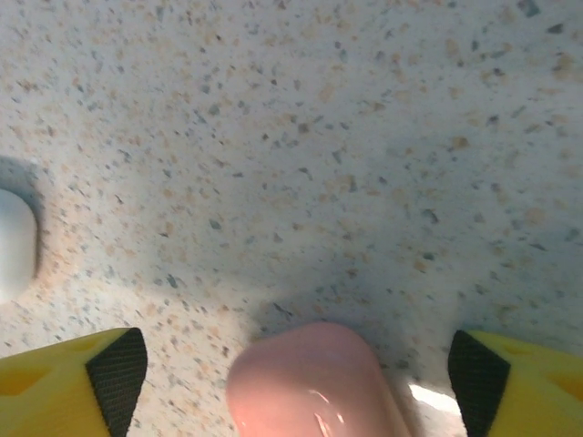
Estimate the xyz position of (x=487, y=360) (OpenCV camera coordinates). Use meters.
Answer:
(0.041, 0.030, 0.074)

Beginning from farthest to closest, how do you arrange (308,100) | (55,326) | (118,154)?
(55,326) → (118,154) → (308,100)

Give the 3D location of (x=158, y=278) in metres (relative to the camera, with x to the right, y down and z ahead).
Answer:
(-0.046, 0.021, 0.122)

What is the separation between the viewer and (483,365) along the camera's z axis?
7.5 centimetres

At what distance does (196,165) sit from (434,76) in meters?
0.073

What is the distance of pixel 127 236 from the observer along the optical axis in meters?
0.124

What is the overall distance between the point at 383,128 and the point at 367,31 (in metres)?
0.025

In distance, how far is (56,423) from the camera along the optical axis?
0.212ft

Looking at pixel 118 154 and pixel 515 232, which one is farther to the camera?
pixel 118 154

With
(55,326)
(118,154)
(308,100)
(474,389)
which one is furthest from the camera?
(55,326)

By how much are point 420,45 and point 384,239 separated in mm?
50

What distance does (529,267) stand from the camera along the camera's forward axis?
8.6 centimetres

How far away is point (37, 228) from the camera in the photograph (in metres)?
0.138

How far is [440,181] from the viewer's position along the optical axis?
0.090 meters

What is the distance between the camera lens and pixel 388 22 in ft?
0.293

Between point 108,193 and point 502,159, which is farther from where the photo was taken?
point 108,193

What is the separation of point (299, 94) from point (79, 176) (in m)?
0.087

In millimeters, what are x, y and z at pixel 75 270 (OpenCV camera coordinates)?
(-83, 20, 134)

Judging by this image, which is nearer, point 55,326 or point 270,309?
point 270,309

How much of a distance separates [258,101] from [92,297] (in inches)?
3.79

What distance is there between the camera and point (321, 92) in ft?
0.318

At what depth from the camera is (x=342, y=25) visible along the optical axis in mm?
93

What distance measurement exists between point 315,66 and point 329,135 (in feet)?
0.062
